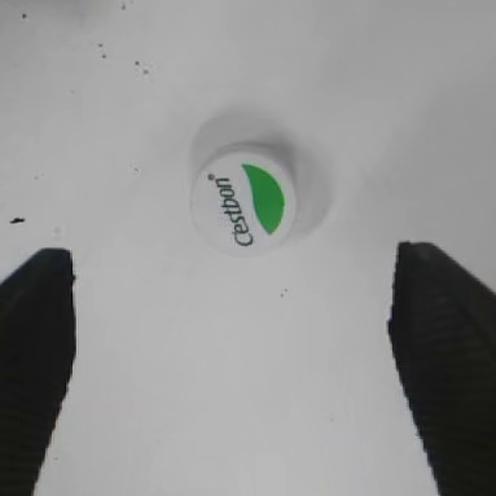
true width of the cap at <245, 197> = 29 millimeters.
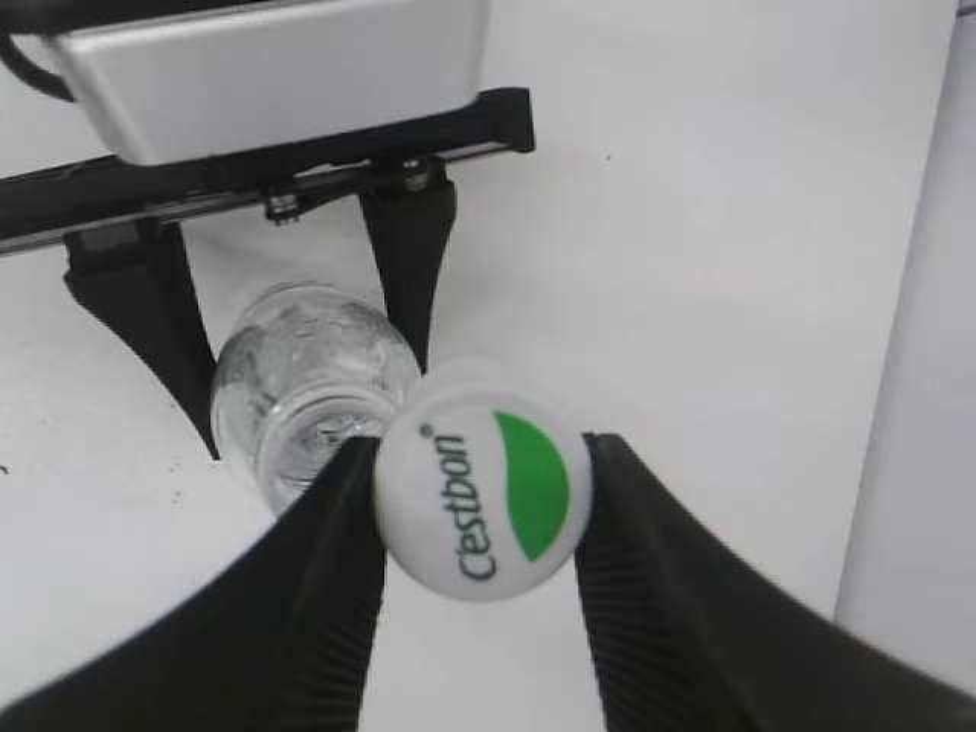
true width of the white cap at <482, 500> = 30 millimeters.
